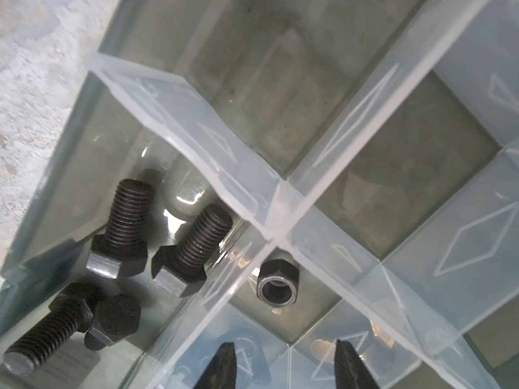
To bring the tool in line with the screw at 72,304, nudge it left.
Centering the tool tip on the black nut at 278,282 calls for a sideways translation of 2 mm to the left.
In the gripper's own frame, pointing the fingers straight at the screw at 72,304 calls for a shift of 116 mm to the left and 22 mm down.
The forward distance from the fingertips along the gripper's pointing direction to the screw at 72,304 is 47 mm.
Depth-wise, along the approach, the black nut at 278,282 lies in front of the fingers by 49 mm.
